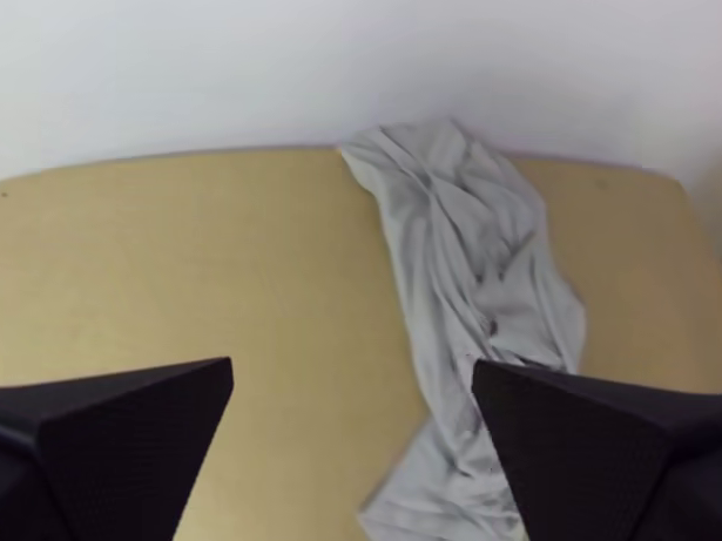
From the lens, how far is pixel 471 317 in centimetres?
39.8

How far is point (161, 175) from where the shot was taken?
0.41m

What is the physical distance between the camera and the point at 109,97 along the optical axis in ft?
1.12

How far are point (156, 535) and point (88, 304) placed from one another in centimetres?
35.1

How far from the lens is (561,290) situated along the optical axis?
43.1 centimetres

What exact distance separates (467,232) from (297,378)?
239 mm

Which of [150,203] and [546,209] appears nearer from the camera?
[150,203]

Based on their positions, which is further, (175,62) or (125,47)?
(175,62)

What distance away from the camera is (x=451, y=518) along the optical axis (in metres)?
0.31

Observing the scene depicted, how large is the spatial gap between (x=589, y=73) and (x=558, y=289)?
307mm

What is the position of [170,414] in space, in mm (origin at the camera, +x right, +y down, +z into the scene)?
(-38, 29, 71)

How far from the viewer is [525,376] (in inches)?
3.22

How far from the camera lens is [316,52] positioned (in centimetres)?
36.9

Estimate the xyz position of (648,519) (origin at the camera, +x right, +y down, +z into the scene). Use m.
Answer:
(0.042, 0.037, 0.040)

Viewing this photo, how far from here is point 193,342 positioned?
0.34 metres

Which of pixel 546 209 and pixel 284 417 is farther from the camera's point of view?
pixel 546 209

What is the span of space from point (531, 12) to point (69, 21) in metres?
0.47

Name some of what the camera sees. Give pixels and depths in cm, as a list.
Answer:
- t-shirt (454, 236): 42.9 cm
